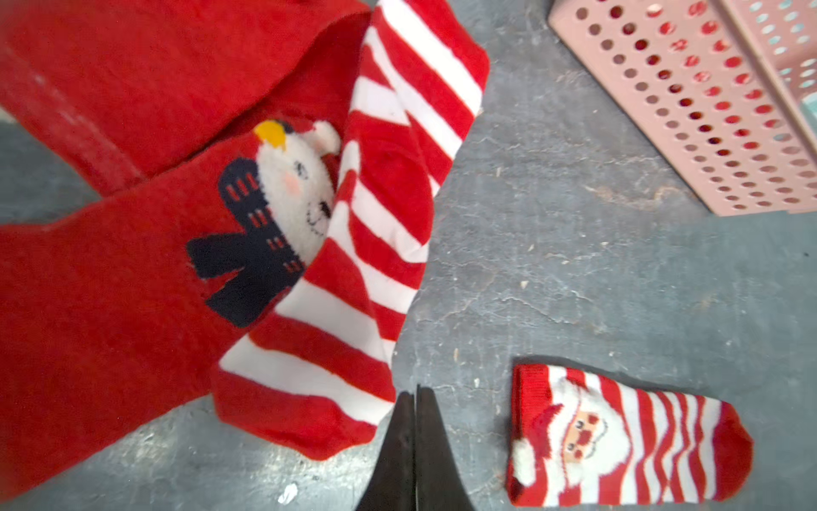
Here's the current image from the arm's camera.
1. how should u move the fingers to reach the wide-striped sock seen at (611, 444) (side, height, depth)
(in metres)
Approximately 0.129 m right, 0.102 m down and 0.049 m forward.
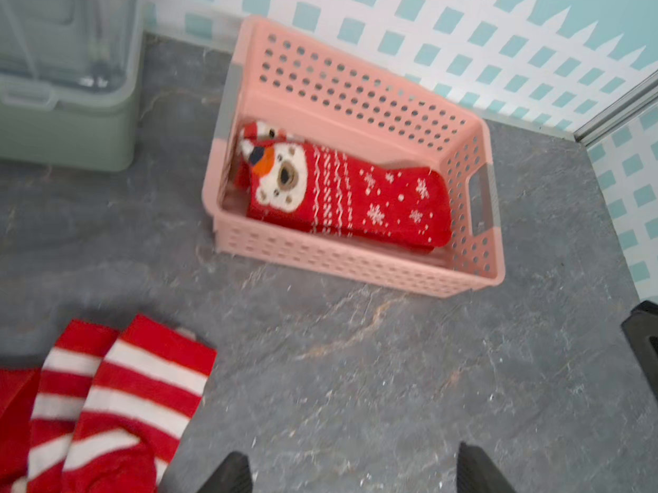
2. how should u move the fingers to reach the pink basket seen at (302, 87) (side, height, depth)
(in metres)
Approximately 0.055 m left, 0.084 m up and 0.385 m forward.
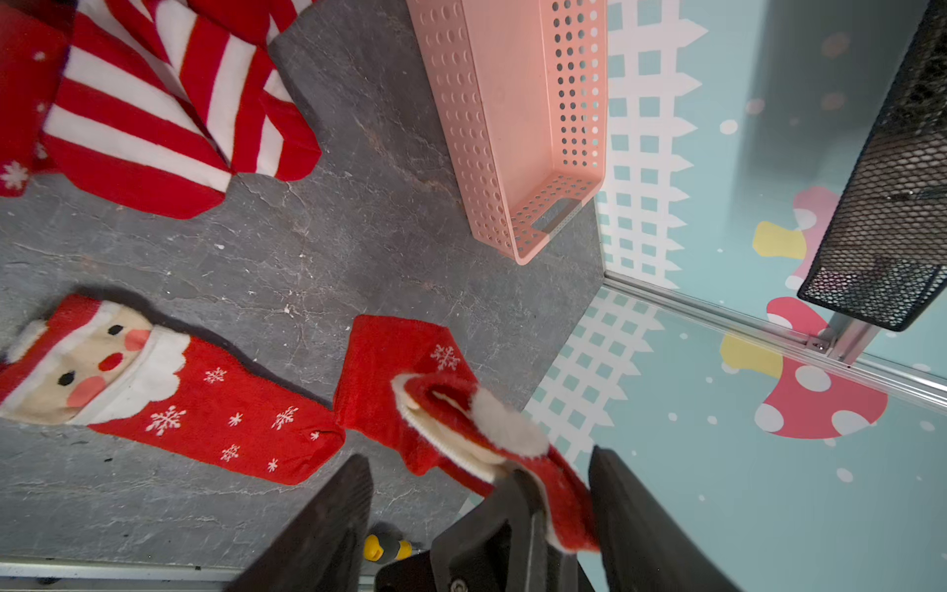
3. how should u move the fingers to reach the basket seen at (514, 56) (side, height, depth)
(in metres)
Approximately 0.044 m right, 0.139 m up and 0.404 m forward.
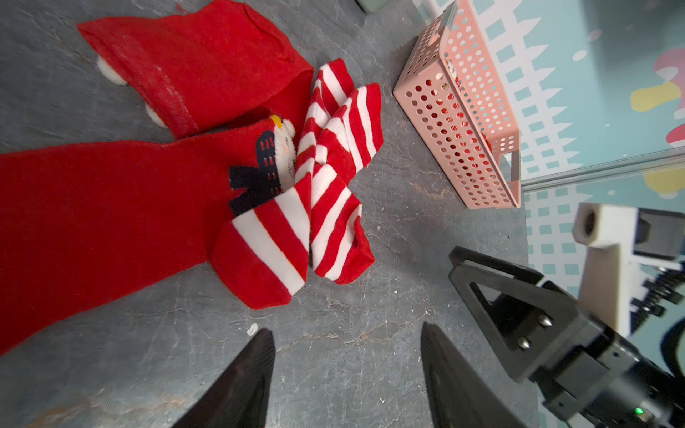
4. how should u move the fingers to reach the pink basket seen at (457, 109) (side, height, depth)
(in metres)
Approximately 0.150 m right, 0.053 m up and 0.279 m forward.
